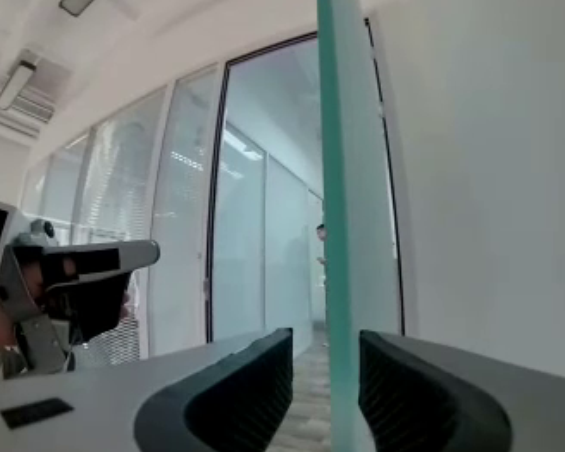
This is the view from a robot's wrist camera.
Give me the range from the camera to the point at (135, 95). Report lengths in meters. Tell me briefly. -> Approximately 1.87 m.
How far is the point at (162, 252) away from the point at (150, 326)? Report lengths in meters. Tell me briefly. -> It's about 0.43 m.
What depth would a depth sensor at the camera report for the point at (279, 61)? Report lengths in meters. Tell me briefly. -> Approximately 1.32 m.
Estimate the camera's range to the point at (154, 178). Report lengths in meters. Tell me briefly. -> The depth is 1.56 m.
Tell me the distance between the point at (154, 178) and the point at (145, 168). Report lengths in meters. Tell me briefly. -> Looks like 0.15 m.
